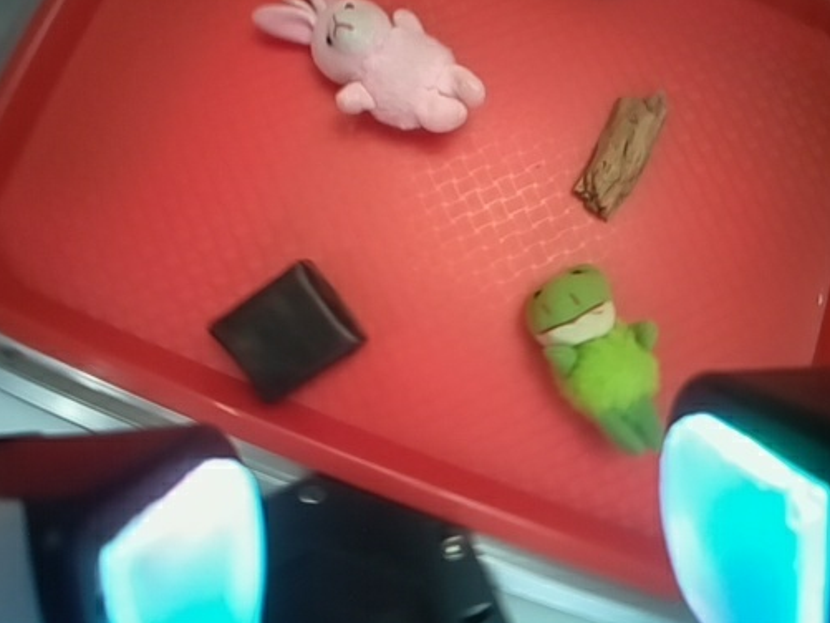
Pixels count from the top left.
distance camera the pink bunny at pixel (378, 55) From where the picture was taken, the pink bunny at pixel (378, 55) is about 10.0 in away.
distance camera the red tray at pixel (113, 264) From where the picture was taken, the red tray at pixel (113, 264) is about 9.8 in away.
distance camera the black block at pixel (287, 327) From where the picture was taken, the black block at pixel (287, 327) is about 9.2 in away.
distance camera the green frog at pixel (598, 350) From where the picture was taken, the green frog at pixel (598, 350) is about 9.4 in away.
